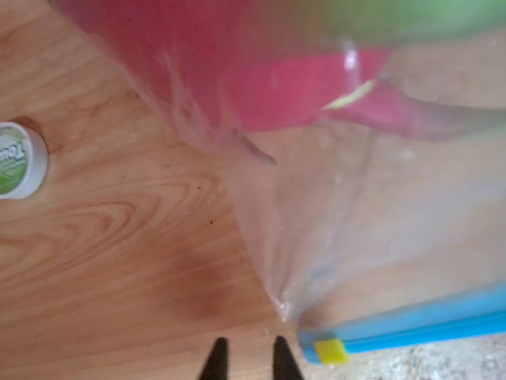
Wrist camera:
The distance from the fingertips to the small white cap is 7.2 inches.
